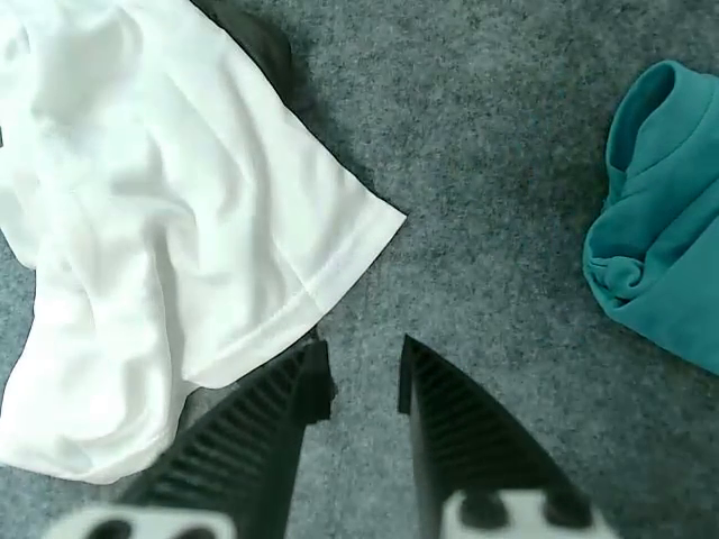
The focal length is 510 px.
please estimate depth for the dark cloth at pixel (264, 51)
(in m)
0.235 metres.
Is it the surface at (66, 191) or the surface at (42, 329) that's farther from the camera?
The surface at (42, 329) is further away.
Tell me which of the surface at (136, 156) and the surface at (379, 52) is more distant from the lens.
The surface at (379, 52), by depth.
